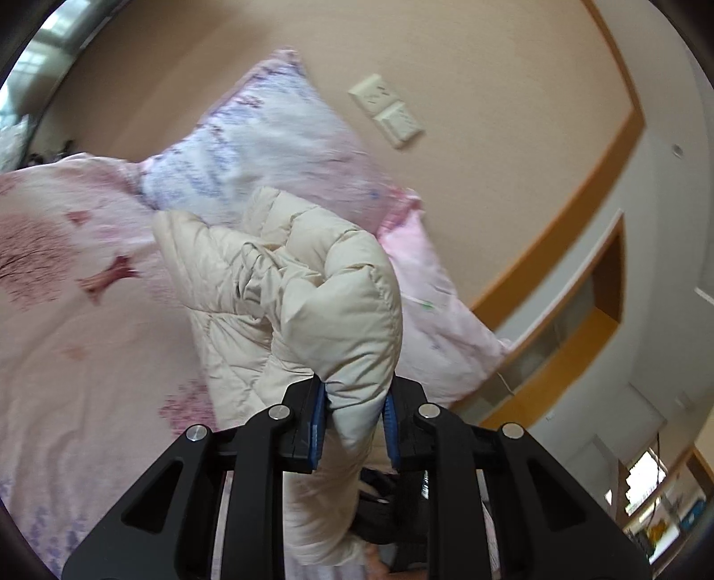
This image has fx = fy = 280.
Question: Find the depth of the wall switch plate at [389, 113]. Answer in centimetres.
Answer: around 51.2 cm

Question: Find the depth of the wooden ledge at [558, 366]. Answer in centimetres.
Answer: around 145.5 cm

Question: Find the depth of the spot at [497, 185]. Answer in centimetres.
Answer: around 63.1 cm

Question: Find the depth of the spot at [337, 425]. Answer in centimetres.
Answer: around 9.3 cm

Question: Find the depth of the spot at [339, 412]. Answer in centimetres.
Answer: around 9.2 cm

